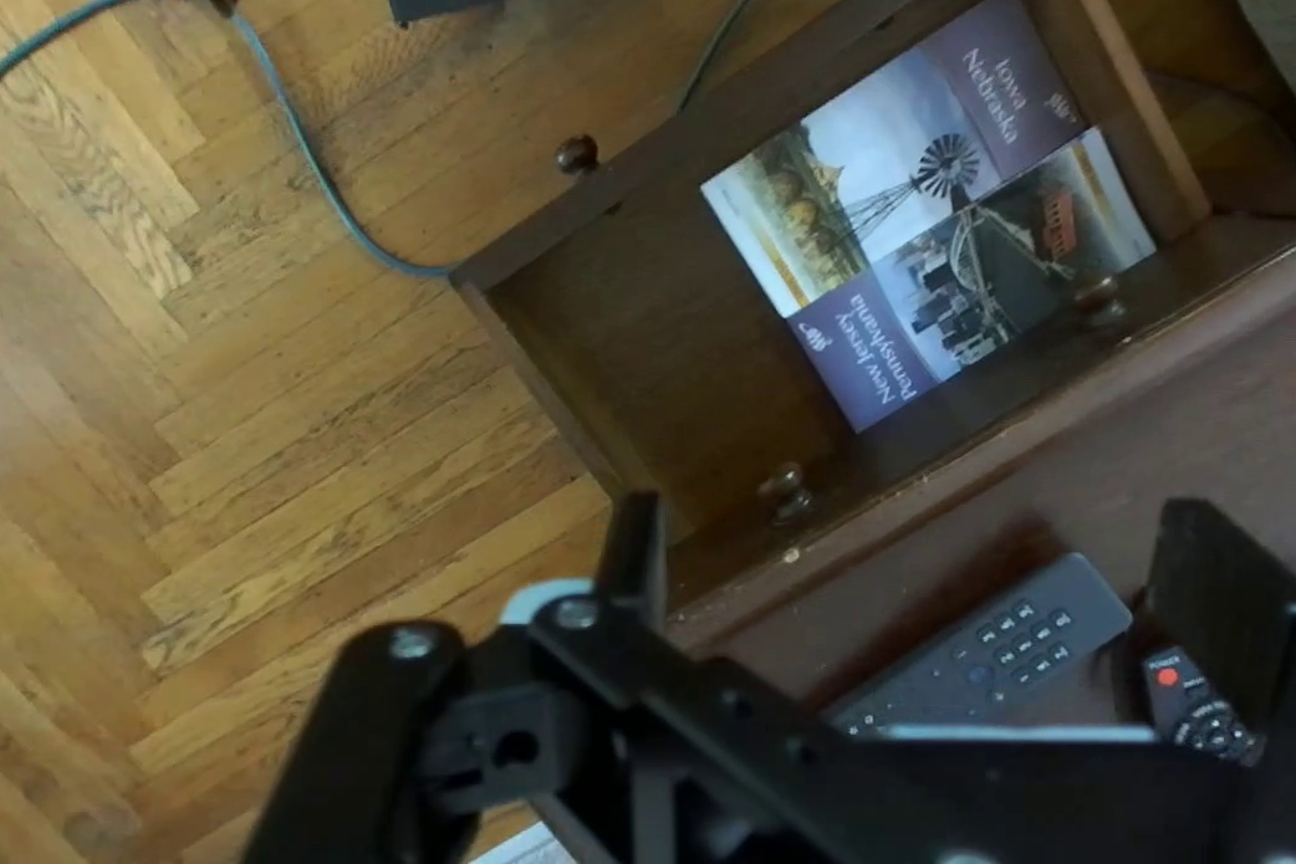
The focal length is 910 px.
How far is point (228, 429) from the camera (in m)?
1.063
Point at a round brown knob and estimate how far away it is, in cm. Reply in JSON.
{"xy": [580, 151], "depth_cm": 52.3}
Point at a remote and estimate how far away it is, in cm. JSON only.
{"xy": [1044, 625], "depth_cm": 39.0}
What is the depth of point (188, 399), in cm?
105.2
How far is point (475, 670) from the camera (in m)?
0.111
